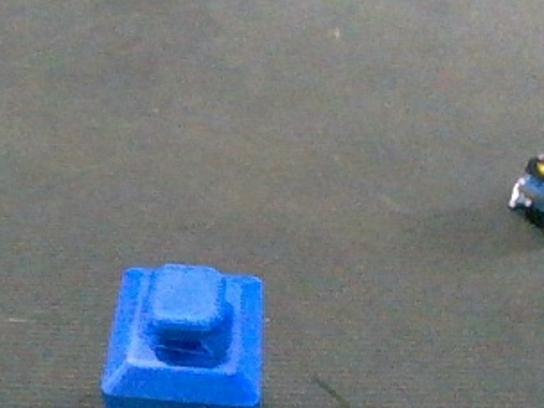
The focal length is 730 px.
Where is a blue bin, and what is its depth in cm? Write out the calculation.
Location: (184, 362)
Endpoints: (105, 375), (259, 385)
Apparent size = √((259 - 105)² + (385 - 375)²) = 154 px
True size ≈ 4.5 cm
Distance = focal length · true size / apparent size = 730 · 4.5 / 154 = 21.3 cm
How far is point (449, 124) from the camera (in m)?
0.409
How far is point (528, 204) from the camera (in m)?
0.351
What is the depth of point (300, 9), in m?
0.505
